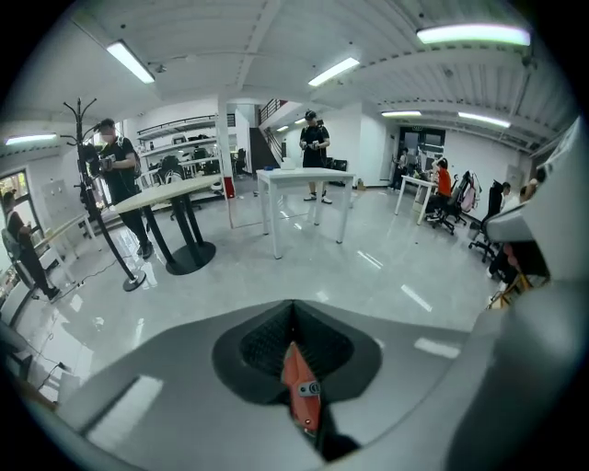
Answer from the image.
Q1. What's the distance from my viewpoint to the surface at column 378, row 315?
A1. Approx. 74.6 cm.

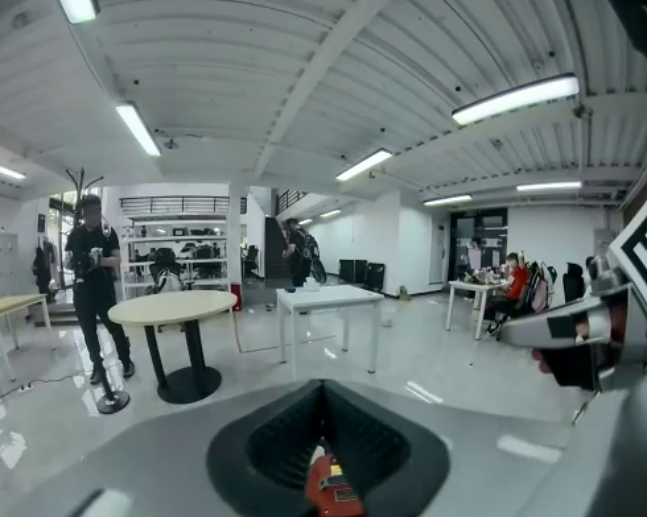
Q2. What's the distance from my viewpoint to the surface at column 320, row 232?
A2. Approx. 737.0 cm.

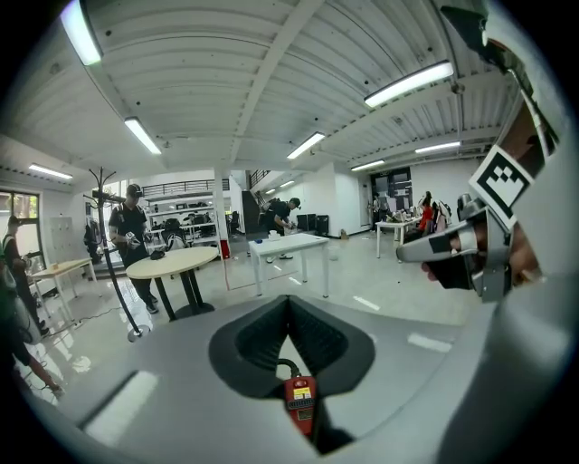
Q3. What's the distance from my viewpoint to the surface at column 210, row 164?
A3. Approx. 326.6 cm.

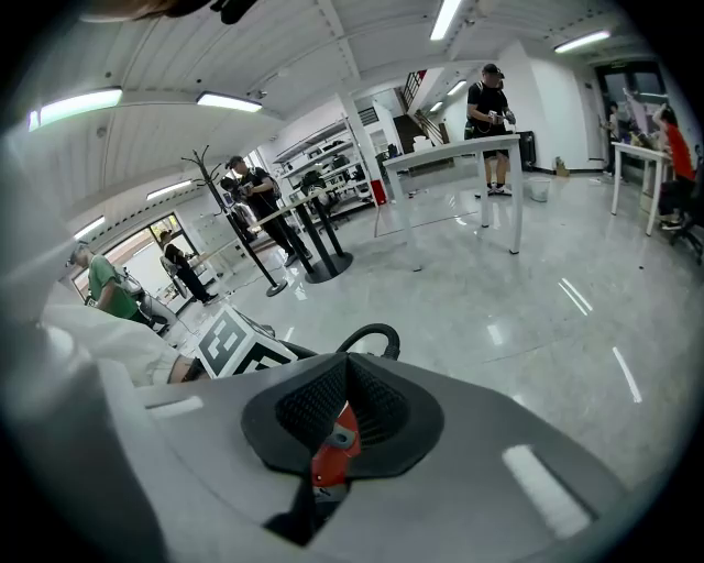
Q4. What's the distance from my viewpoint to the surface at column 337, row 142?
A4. Approx. 269.2 cm.

